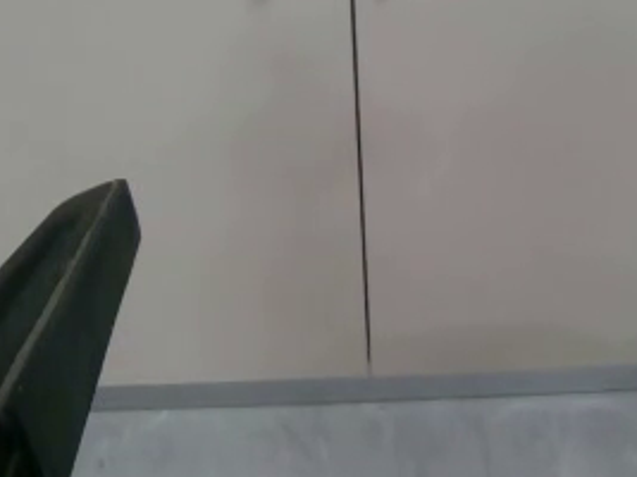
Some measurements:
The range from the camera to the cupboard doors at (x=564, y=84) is 54.8 cm.
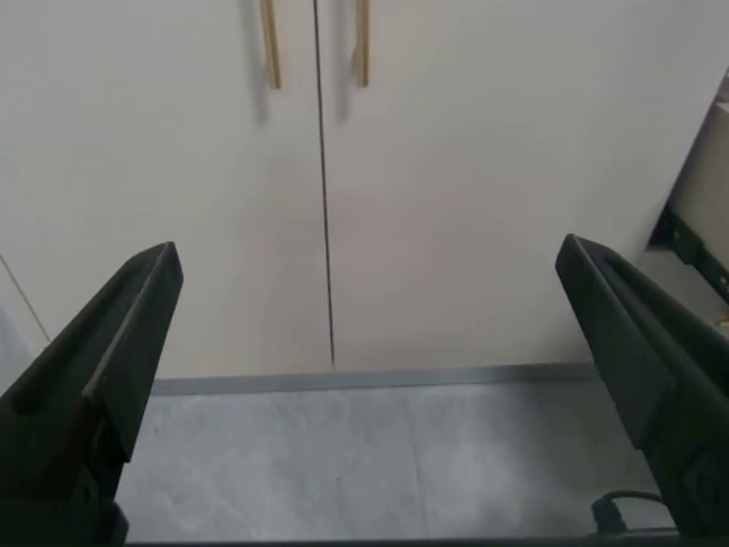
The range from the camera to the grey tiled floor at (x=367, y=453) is 77.7 cm.
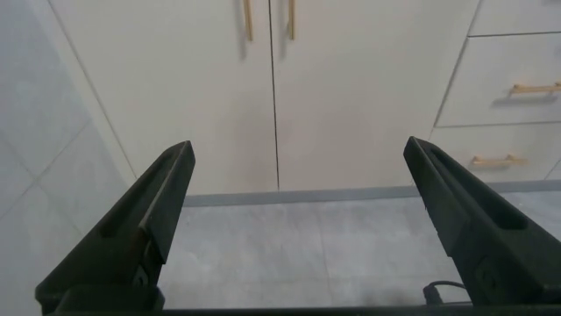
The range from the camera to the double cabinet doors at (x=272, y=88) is 62.2 cm.
